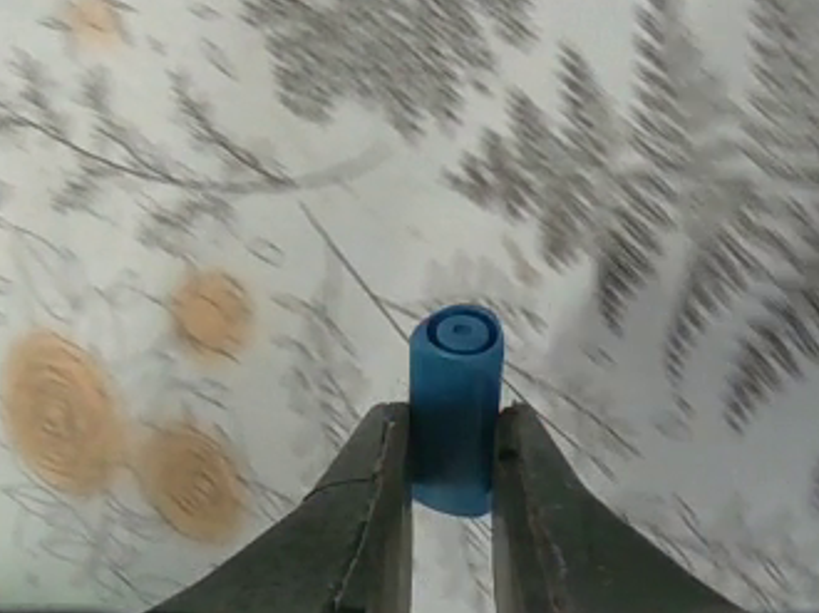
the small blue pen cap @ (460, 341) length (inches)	1.1
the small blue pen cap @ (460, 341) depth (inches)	5.3
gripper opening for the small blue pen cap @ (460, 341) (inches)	0.4
